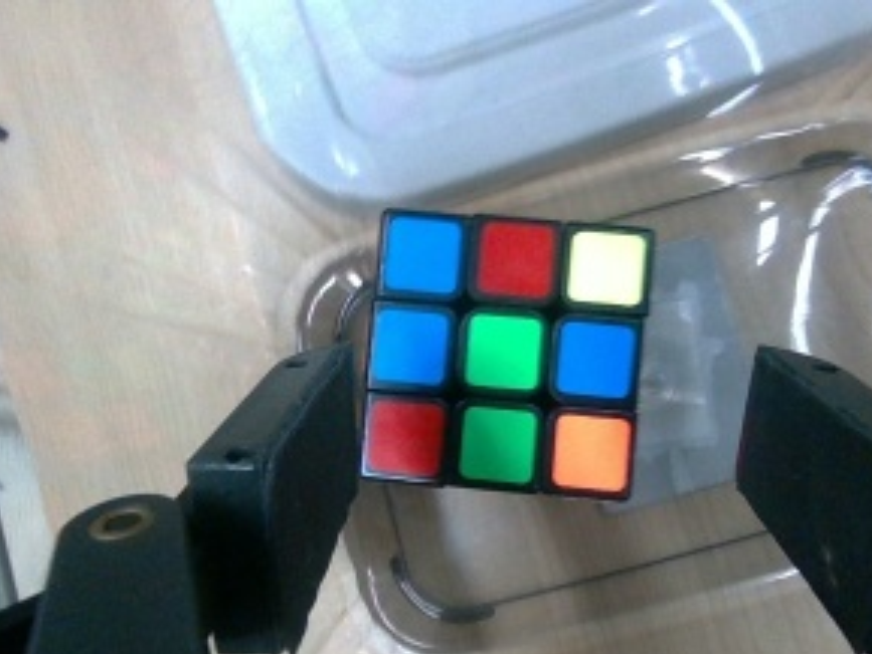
Q: Let's figure out how wide the scrambled puzzle cube is. (Unit: cm)
A: 5.1
